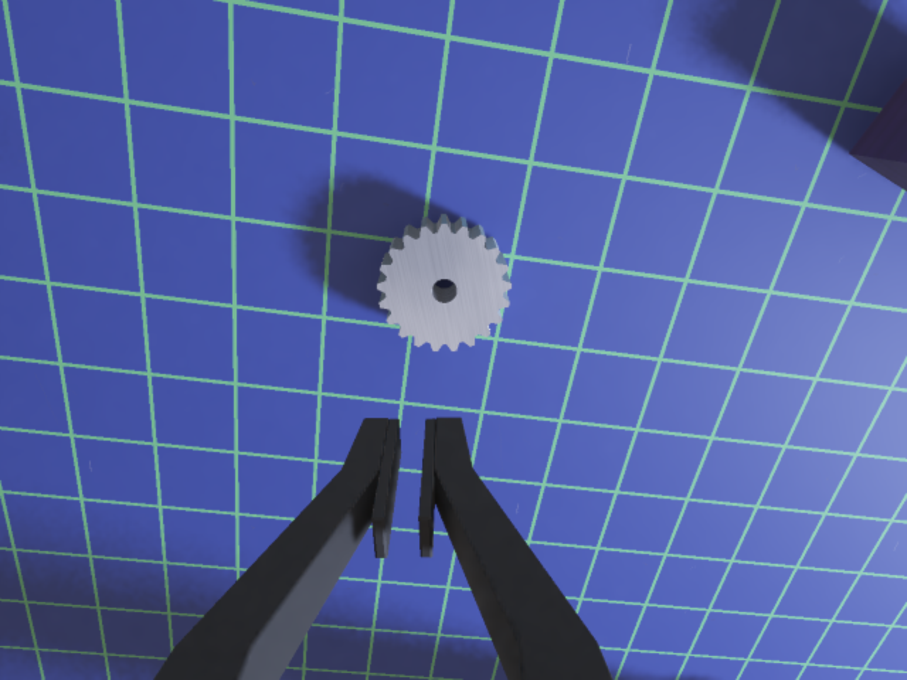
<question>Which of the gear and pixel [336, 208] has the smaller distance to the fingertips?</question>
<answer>That's the gear.</answer>
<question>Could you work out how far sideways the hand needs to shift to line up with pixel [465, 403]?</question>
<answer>From here, 1.5 cm right.</answer>
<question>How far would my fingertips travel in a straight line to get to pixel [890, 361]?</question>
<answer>Close to 19.4 cm.</answer>
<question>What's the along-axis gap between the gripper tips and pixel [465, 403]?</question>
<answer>7.3 cm in the pointing direction.</answer>
